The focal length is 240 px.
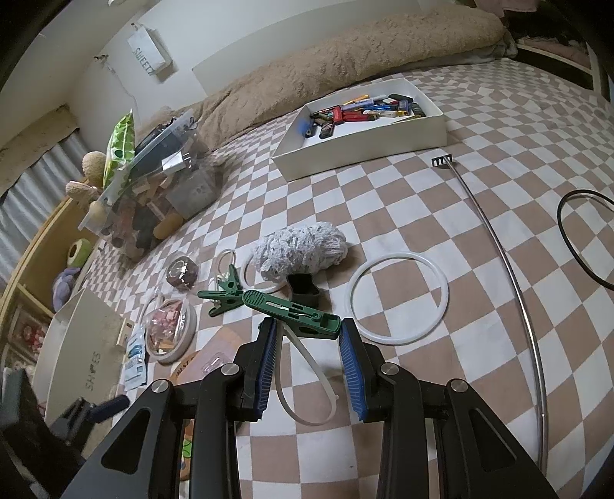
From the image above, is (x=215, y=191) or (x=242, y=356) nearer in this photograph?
(x=242, y=356)

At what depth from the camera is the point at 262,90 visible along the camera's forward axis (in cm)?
68.8

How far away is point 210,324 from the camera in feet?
0.783

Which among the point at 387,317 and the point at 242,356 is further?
the point at 387,317

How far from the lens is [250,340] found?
0.203m

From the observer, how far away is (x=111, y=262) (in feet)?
1.949

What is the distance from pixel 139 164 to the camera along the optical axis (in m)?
0.359

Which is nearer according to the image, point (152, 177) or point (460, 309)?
point (460, 309)

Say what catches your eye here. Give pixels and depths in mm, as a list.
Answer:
- checked bedcover (422, 200): 222 mm
- green plastic clip (293, 313): 116 mm
- long metal rod (511, 268): 127 mm

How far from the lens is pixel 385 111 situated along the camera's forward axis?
0.383 m

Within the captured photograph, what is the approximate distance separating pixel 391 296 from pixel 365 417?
0.121 meters

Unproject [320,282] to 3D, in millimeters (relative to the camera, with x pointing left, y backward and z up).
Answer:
(-10, -214, -17)

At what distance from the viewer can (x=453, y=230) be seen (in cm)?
18.3

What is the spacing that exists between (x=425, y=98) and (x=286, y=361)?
0.434 meters

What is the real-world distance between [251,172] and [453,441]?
0.515 metres

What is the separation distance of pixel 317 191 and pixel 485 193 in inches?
8.49

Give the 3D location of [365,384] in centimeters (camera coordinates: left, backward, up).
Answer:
(-2.0, -7.3, -4.2)

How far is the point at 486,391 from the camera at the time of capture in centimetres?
9.9
